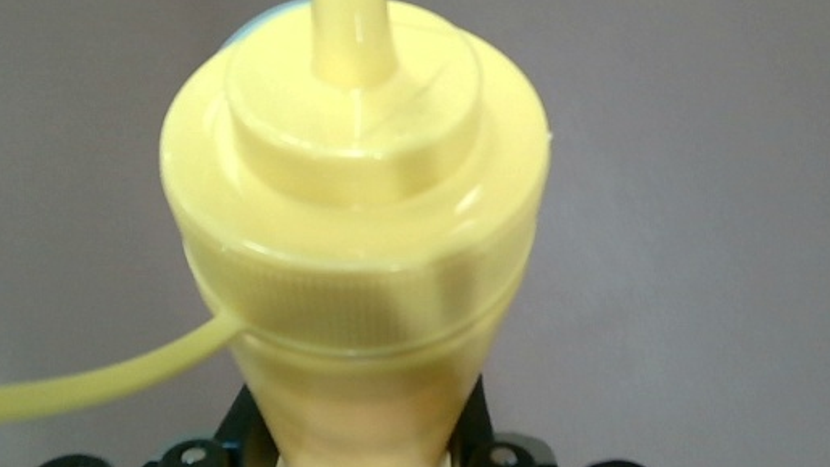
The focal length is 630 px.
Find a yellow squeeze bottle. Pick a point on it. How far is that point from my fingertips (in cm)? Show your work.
Where the fingertips would meet: at (369, 406), depth ≈ 16.4 cm
Yellow squeeze bottle: at (358, 148), depth ≈ 8.3 cm
Forward = object depth − fingertip depth = 8.3 − 16.4 = -8.1 cm
Right of the fingertips ≈ 0.4 cm
Down from the fingertips ≈ -6.4 cm
Straight-line distance = √(forward² + right² + down²) = √((-8.1)² + 0.4² + (-6.4)²) = 10.3 cm
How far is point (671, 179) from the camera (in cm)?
42.8
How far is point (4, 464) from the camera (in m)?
0.473
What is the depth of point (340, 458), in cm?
12.2
